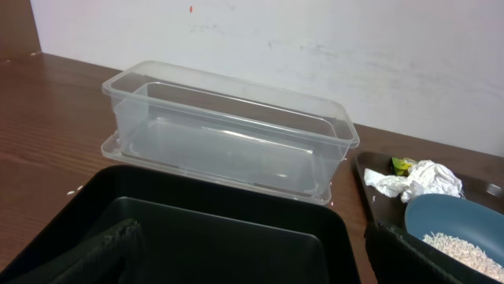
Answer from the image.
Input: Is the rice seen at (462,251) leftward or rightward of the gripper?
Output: right
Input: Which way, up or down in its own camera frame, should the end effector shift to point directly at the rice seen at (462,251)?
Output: down
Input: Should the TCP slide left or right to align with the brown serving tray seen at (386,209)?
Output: right
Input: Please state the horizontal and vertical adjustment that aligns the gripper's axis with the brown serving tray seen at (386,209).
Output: right: 19.2 cm / down: 17.7 cm
